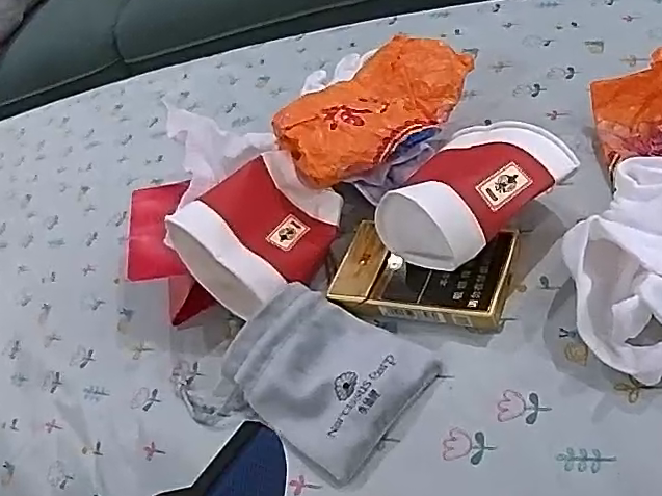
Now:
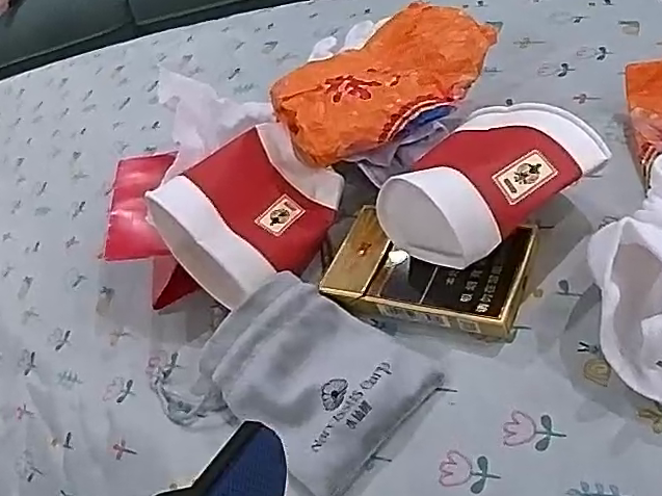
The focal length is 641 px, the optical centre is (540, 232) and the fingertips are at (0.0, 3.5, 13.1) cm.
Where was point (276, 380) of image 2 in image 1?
[293, 377]
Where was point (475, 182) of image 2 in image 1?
[461, 193]
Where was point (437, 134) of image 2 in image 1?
[424, 154]
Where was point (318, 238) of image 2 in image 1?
[322, 252]
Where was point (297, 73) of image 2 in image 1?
[296, 104]
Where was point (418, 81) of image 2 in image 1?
[405, 107]
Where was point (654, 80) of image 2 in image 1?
[617, 94]
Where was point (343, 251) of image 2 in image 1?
[346, 262]
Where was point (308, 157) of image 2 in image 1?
[310, 180]
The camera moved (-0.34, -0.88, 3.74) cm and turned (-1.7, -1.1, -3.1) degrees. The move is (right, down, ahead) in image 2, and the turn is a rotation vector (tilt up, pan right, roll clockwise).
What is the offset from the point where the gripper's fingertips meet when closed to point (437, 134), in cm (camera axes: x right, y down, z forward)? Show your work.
Same point in image 1: (424, 154)
Lens distortion: small
Corrected for the turn = (424, 154) rotated by (1.7, 1.1, 3.1) degrees = (441, 129)
Shift in y = 129 - 134 = -5 px, too small to triangulate
Depth by eye ≈ 33.1 cm
Right of the camera ≈ -5.5 cm
Down from the camera ≈ -5.2 cm
Offset = (right, down, depth) - fingertips = (-5.5, -5.2, 33.1) - (0.0, 3.5, 13.1) = (-5.5, -8.7, 20.0) cm
Between the fingers? no
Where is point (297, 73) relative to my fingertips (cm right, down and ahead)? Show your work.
Same point in image 1: (296, 104)
Lens distortion: large, but it mostly cancels out here
Corrected for the turn = (296, 104) rotated by (1.7, 1.1, 3.1) degrees = (316, 72)
Shift in x = 316 - 297 = 19 px
Pixels from centre = 316 - 540 = -224 px
Depth = (focal length × move right - pixels from centre × move ahead) / shift = (641 × (-0.34) - (-224) × 3.74) / 19 = (-217.94 - (-837.76)) / 19 = 619.82 / 19 = 32.6 cm
Right of the camera ≈ -13.3 cm
Down from the camera ≈ -8.7 cm
Offset = (right, down, depth) - fingertips = (-13.3, -8.7, 32.6) - (0.0, 3.5, 13.1) = (-13.3, -12.2, 19.5) cm
Between the fingers? no
